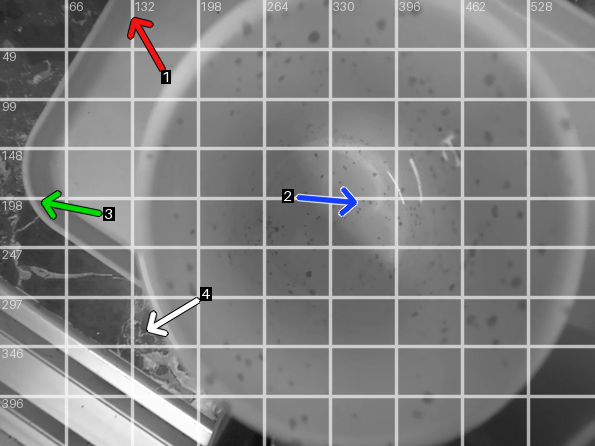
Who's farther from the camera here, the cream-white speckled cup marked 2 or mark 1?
mark 1
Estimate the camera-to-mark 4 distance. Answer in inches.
roughly 6.2 inches
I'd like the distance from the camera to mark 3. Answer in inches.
roughly 6.0 inches
